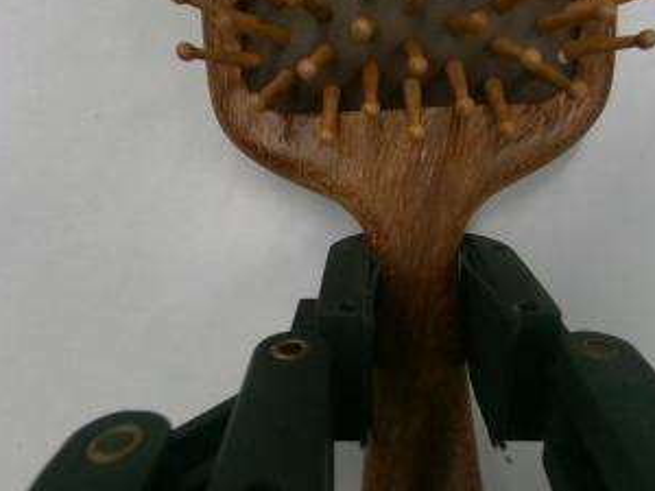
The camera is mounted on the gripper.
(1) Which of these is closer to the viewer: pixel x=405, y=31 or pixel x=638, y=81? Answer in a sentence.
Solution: That's pixel x=405, y=31.
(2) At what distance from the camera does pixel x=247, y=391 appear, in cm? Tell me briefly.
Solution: 6.1 cm or so.
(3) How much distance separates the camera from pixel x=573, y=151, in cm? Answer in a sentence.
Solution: The camera is 10.3 cm from pixel x=573, y=151.
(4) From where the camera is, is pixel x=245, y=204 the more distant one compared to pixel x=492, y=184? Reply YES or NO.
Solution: YES
